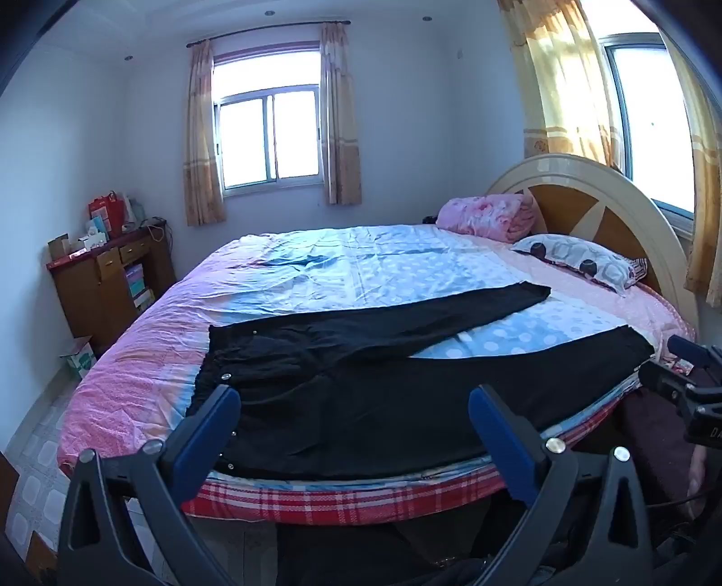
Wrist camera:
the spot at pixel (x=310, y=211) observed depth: 2.386m.
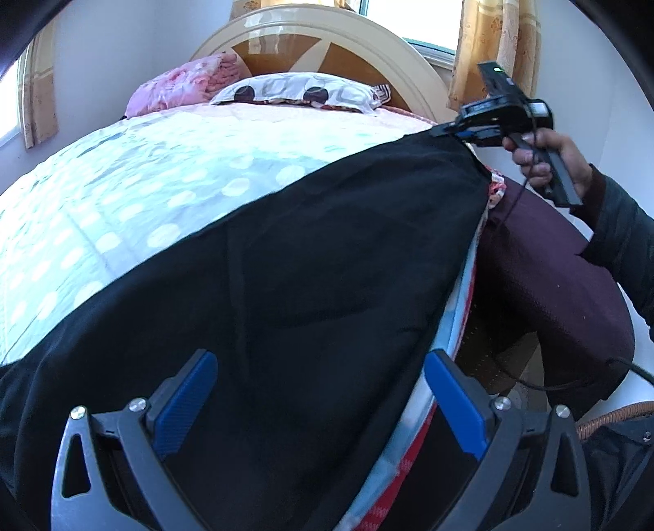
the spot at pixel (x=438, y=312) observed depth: 0.153m.
